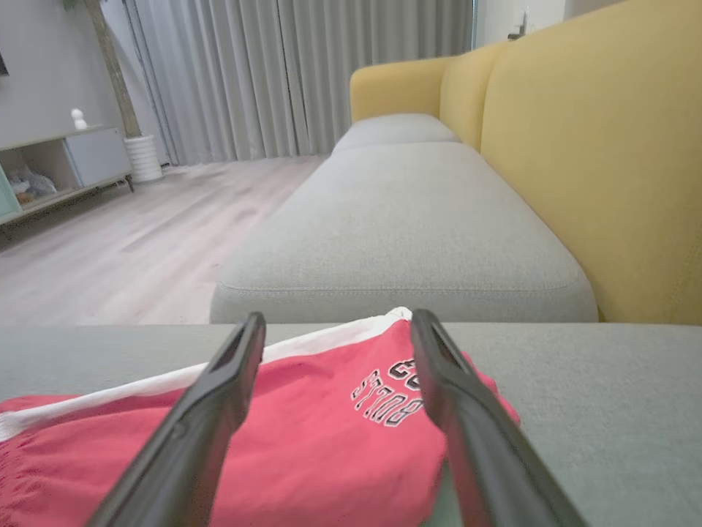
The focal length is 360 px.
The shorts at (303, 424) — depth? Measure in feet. 0.7 feet
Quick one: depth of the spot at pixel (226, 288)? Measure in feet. 1.7 feet
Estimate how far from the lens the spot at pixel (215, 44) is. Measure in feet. 10.5 feet
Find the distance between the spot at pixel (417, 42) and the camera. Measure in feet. 10.1 feet
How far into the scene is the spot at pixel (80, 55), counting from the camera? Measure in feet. 8.7 feet
